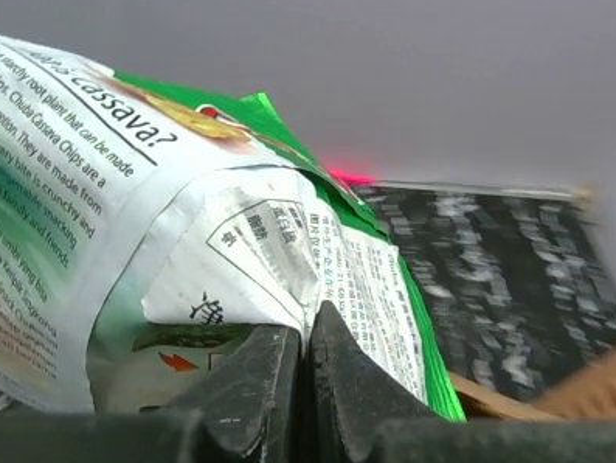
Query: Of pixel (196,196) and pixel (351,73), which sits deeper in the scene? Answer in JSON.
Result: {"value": "pixel (351,73)"}
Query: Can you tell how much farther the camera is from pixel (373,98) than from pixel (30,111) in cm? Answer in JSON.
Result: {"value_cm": 63.7}
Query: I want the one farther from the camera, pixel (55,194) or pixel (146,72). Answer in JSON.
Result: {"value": "pixel (146,72)"}
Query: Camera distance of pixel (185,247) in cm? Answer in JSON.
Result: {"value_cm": 12.6}
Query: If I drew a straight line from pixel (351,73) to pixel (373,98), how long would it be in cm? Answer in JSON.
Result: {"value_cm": 5.4}
